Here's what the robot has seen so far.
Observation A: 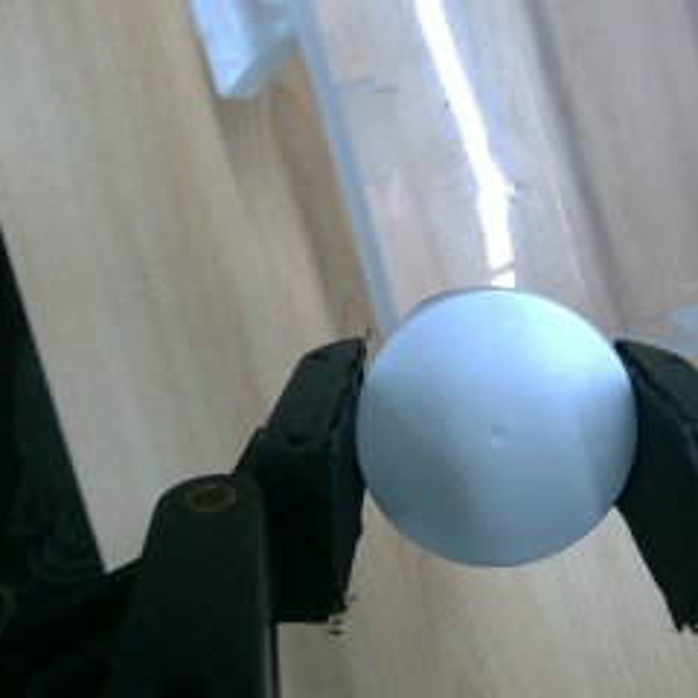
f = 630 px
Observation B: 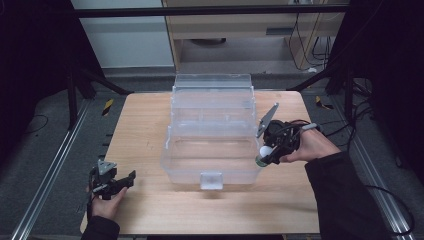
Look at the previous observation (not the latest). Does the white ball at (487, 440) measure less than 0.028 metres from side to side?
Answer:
no
